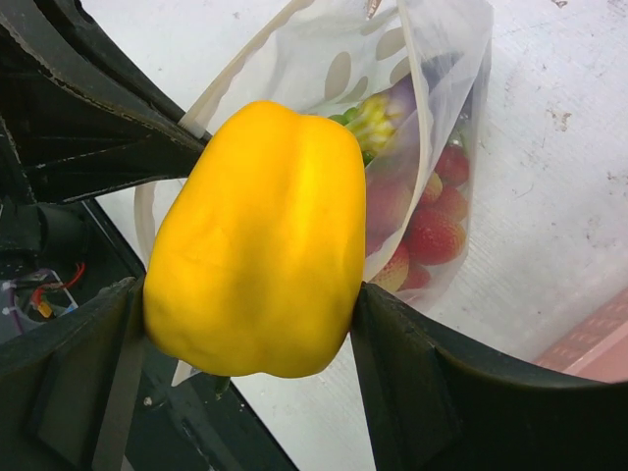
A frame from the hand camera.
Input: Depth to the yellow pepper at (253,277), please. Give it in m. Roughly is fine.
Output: 0.12 meters
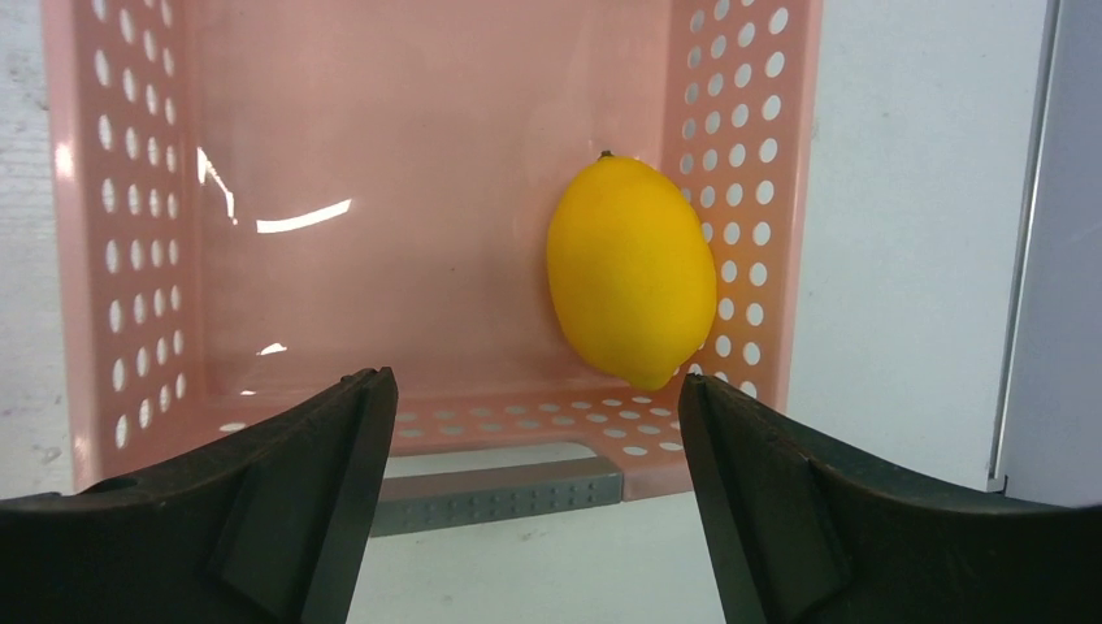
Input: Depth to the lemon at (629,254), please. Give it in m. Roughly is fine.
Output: 0.20 meters
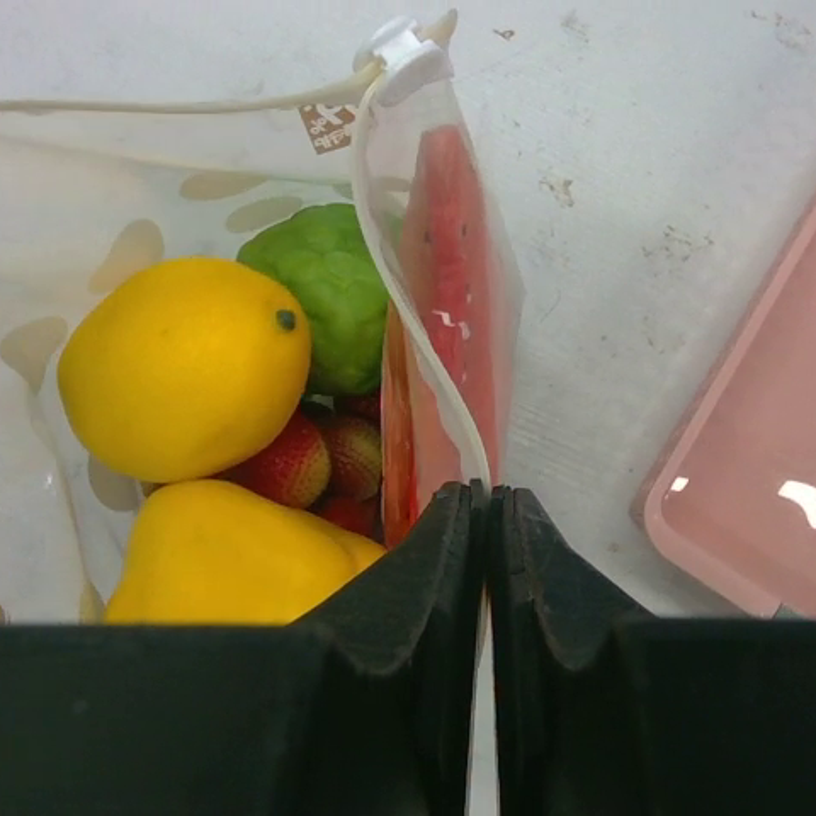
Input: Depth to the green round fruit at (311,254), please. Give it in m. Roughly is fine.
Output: 0.25 meters
